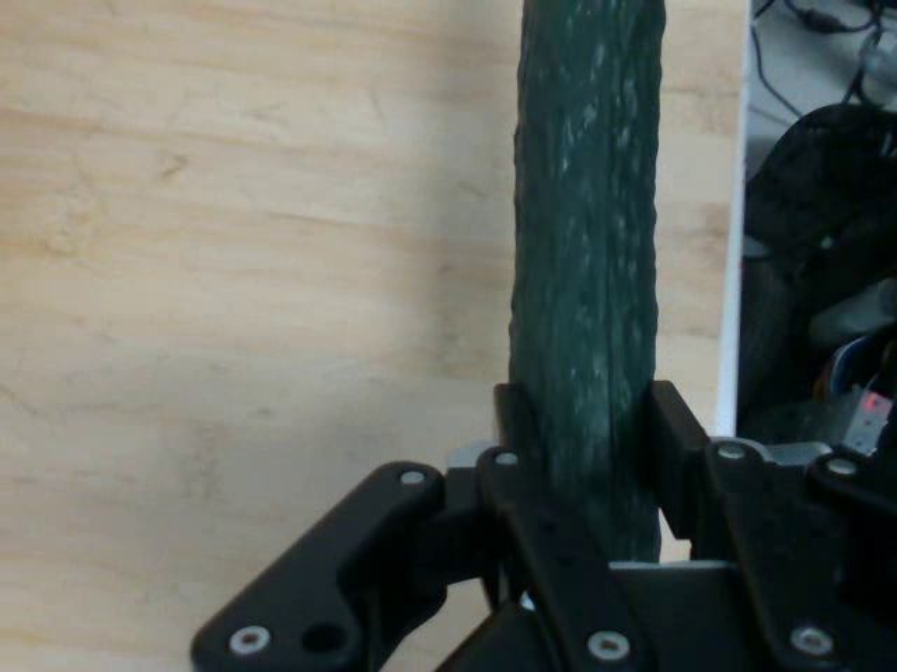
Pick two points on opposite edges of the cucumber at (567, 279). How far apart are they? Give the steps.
Real span: about 3.2 cm
Edges: (515, 279), (655, 280)
Span in pixels = sqrt((655 - 515)^2 + (280 - 279)^2) = 140 px
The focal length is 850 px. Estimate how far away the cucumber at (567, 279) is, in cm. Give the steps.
Depth = focal length * real span / span in pixels = 850 * 3.2 / 140 = 19.4 cm
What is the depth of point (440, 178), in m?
0.295
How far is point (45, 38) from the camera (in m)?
0.300
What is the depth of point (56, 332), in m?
0.280
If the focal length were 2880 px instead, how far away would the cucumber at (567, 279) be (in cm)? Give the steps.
Depth = focal length * real span / span in pixels = 2880 * 3.2 / 140 = 65.8 cm
